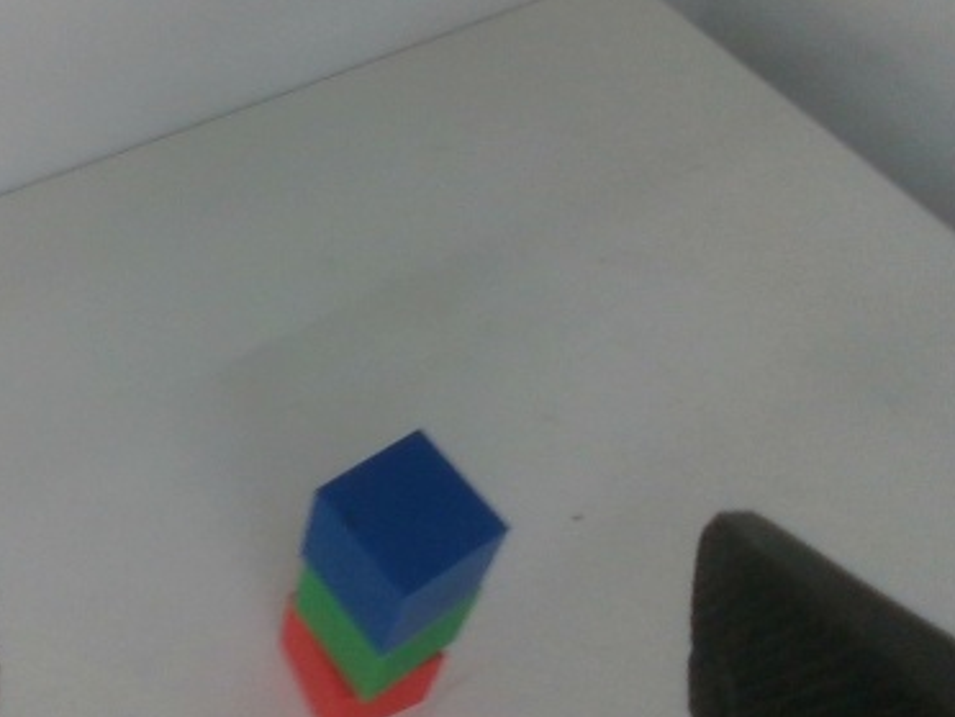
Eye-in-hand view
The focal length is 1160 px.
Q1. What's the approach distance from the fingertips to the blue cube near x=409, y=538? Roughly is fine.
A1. 24 centimeters

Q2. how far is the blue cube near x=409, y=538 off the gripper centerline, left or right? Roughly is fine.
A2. right 3 centimeters

